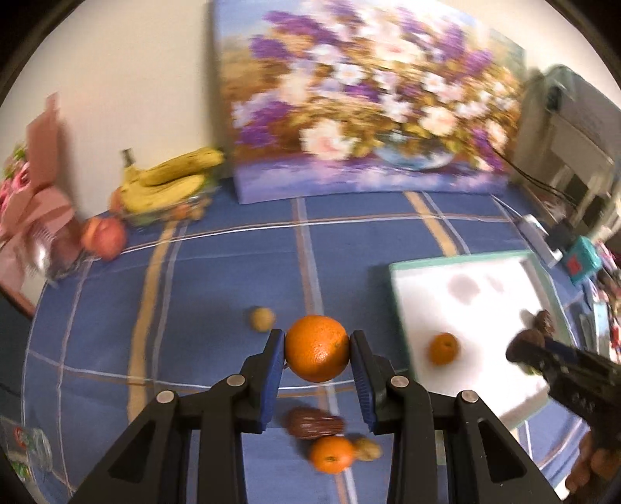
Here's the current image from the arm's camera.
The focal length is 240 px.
**How much jaw opening does the small yellow fruit at (262,317) require?**
The small yellow fruit at (262,317): about 2.7 centimetres.

**What distance separates the cloth at (162,312) from the camera?**
The cloth at (162,312) sits about 26.2 centimetres away.

**Estimate depth: the flower painting at (341,95).**
27.7 centimetres.

